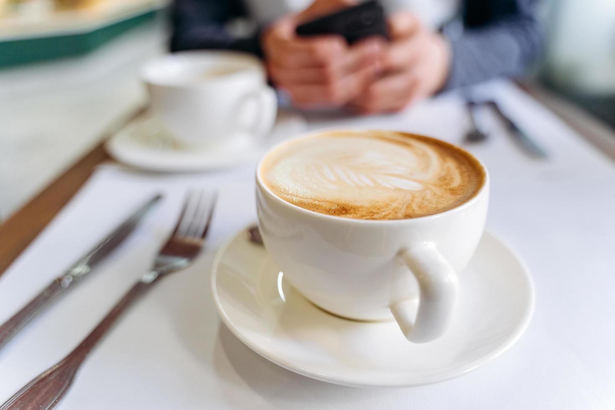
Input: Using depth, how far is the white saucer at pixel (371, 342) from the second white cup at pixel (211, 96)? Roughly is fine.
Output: 11 inches
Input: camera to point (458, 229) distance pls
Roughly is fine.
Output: 11 inches
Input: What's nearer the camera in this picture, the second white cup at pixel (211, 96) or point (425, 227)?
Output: point (425, 227)
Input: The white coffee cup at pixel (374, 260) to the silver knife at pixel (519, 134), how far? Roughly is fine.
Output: 11 inches
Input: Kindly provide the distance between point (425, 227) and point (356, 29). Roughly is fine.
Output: 13 inches
